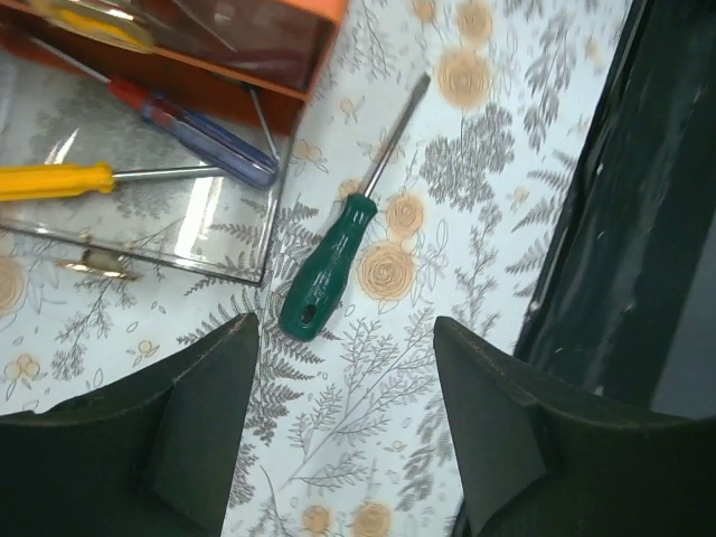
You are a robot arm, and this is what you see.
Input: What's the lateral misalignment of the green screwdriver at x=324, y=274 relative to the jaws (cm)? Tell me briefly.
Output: Estimate: 1.4 cm left.
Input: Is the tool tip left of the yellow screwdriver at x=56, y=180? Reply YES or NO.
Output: NO.
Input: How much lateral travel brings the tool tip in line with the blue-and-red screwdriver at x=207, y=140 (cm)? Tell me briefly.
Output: 7.8 cm left, roughly.
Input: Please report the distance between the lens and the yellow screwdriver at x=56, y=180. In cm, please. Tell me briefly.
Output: 23.2 cm from the camera.
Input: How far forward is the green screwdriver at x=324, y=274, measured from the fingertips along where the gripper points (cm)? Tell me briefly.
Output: Approximately 8.4 cm.
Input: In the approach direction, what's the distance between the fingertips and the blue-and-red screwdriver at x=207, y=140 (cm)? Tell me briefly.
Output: Roughly 12.9 cm ahead of the tips.
